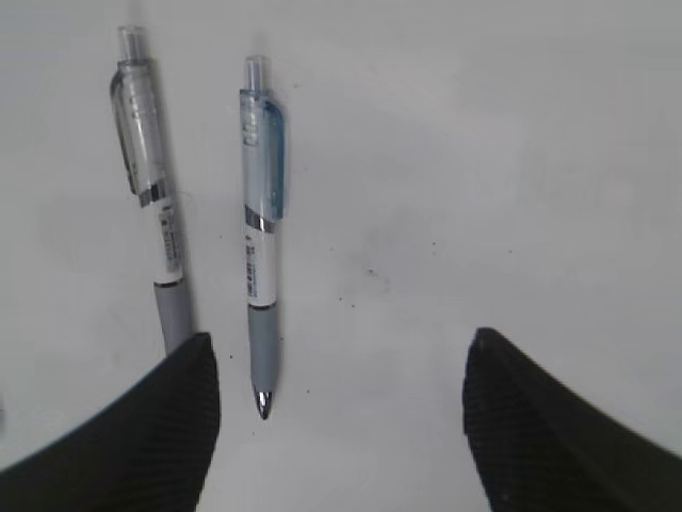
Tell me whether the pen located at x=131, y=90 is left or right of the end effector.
Left
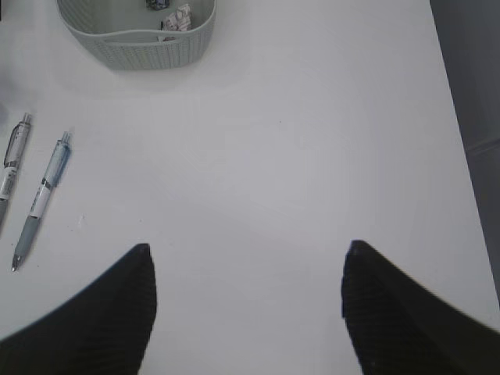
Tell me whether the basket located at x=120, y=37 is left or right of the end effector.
Left
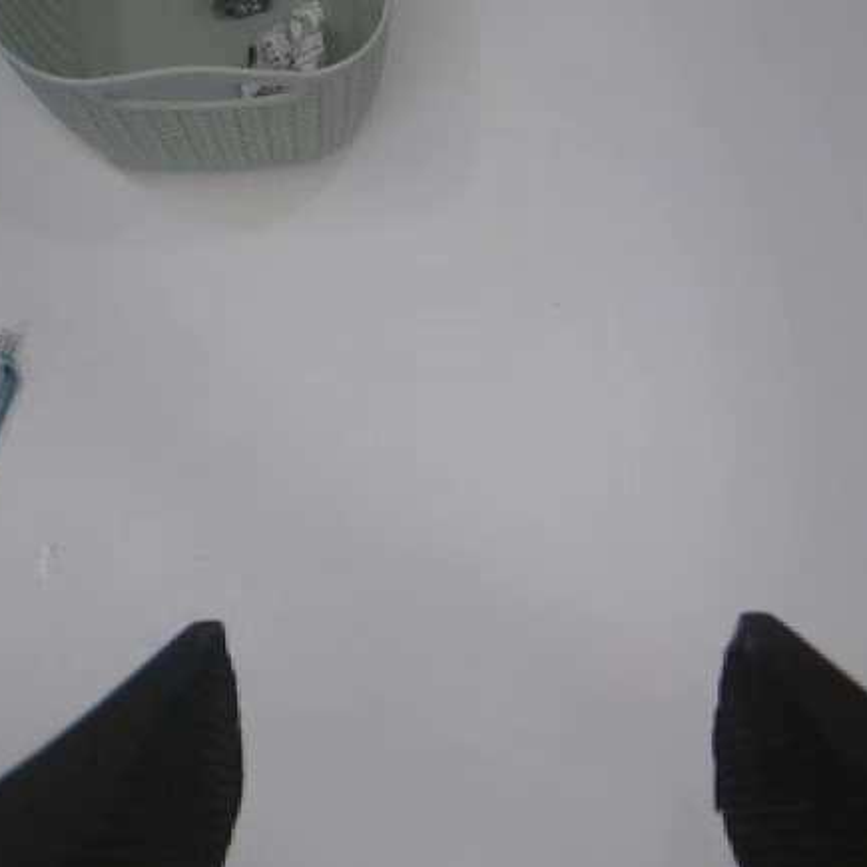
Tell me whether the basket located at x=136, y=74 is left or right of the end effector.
Left
